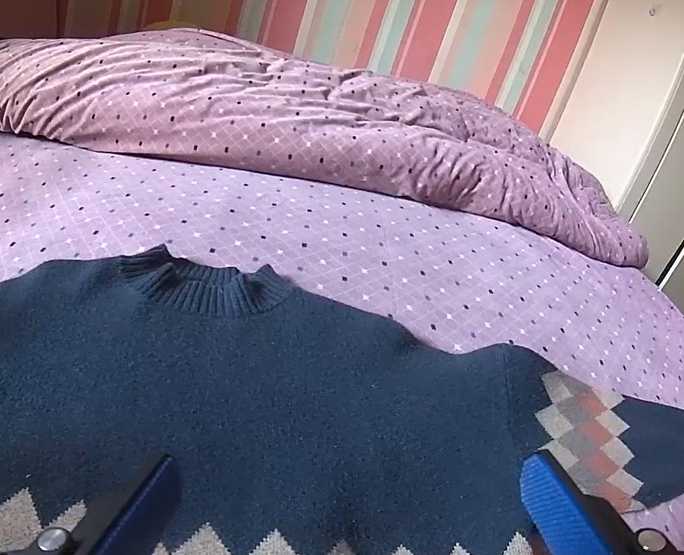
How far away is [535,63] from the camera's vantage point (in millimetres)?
1383

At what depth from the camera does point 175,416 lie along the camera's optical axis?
0.27 m

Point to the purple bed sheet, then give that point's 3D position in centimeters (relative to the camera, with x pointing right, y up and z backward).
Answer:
(417,254), at (10.5, 3.3, -57.5)

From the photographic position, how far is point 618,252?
81.9 cm

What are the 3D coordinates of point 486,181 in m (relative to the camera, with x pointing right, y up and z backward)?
(0.273, 0.190, -0.750)

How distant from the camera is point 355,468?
0.27 m

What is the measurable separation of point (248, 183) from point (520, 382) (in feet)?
1.60

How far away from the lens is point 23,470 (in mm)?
191

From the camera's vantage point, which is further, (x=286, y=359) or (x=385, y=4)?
(x=385, y=4)

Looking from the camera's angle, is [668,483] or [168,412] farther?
[668,483]

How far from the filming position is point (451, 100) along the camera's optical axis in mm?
915

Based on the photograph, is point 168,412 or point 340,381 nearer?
point 168,412

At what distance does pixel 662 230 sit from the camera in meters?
1.10

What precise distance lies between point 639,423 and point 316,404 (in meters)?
0.40

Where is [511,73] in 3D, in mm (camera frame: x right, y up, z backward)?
(664, 843, -1421)

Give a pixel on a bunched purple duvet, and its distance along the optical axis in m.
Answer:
(283,107), 0.685 m

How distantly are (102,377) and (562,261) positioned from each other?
77.6 centimetres

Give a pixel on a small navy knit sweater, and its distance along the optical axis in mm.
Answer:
(242, 402), 297 mm

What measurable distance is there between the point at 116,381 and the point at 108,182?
0.40 metres

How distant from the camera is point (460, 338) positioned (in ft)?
1.48
